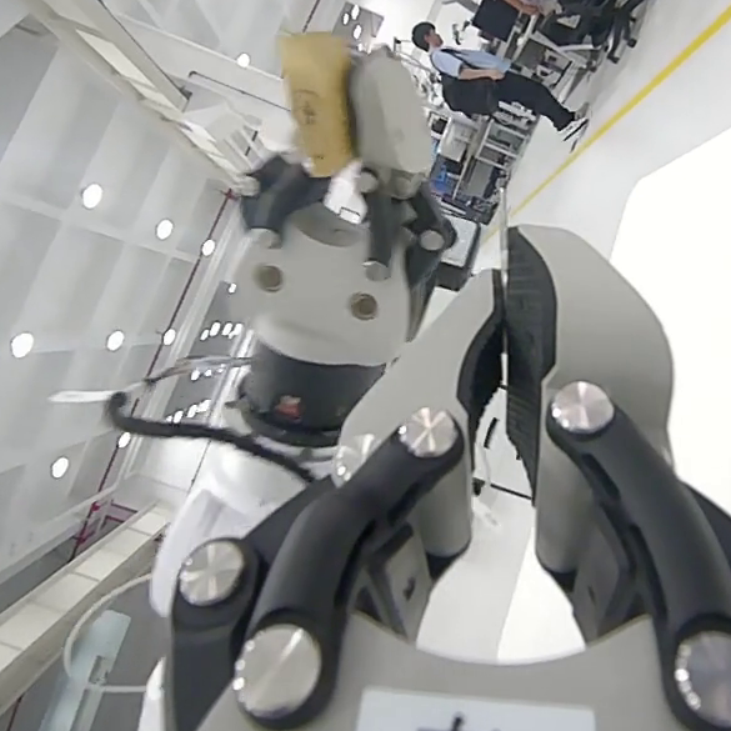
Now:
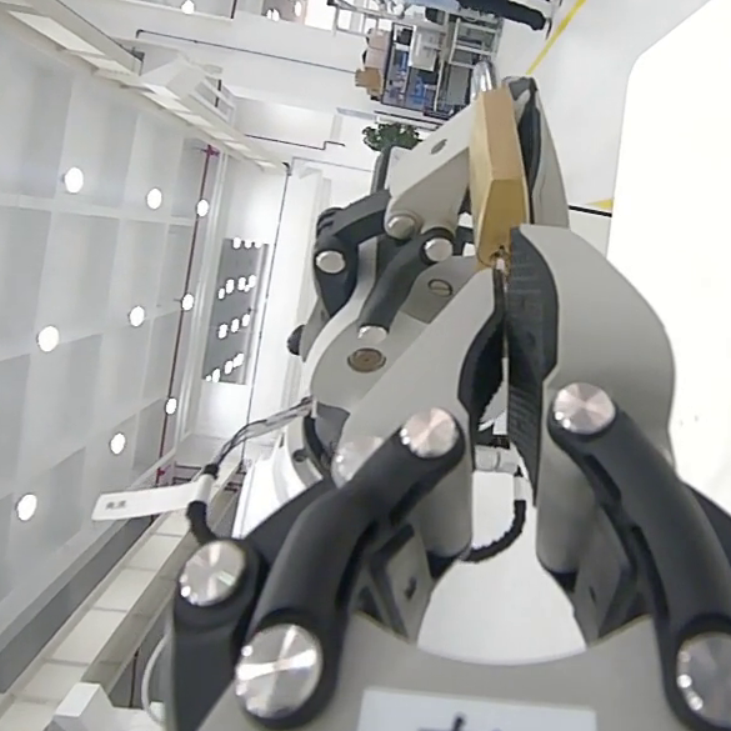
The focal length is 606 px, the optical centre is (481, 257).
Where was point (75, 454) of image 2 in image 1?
[14, 469]
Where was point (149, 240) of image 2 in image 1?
[148, 268]
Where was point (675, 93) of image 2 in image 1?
[672, 215]
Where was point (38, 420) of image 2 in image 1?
out of view
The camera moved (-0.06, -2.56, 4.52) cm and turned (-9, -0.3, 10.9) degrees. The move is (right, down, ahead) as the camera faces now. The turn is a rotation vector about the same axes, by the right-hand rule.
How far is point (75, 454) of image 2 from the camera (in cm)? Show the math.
Same point in image 1: (14, 469)
Lens distortion: too large to triangulate
Estimated depth: about 608.4 cm
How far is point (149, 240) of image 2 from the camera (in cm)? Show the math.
Same point in image 1: (148, 268)
Lens distortion: too large to triangulate
Estimated depth: about 681.4 cm
